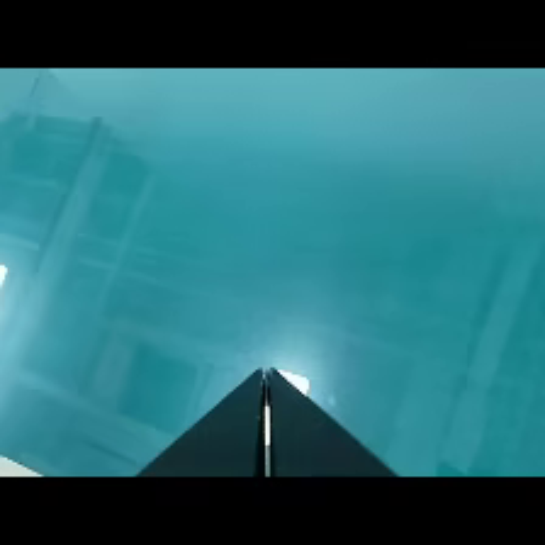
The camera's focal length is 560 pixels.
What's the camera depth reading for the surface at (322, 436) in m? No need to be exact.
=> About 0.12 meters.
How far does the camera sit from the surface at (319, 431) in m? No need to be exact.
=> Depth: 0.12 meters.
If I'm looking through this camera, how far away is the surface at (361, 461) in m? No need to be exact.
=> 0.11 meters or so.
